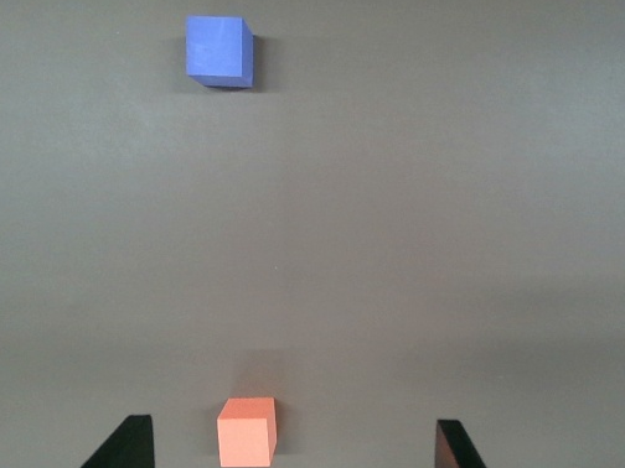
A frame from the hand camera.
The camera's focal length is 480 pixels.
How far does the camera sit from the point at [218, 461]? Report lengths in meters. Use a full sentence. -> The camera is separated from the point at [218, 461] by 0.636 m.
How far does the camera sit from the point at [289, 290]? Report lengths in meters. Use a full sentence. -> The camera is separated from the point at [289, 290] by 0.603 m.
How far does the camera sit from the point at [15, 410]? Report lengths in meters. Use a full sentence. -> The camera is separated from the point at [15, 410] by 0.642 m.
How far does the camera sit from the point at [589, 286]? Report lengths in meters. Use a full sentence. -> The camera is separated from the point at [589, 286] by 0.581 m.
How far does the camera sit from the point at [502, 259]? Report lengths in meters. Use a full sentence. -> The camera is separated from the point at [502, 259] by 0.584 m.
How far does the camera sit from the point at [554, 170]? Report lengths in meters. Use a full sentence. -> The camera is separated from the point at [554, 170] by 0.568 m.
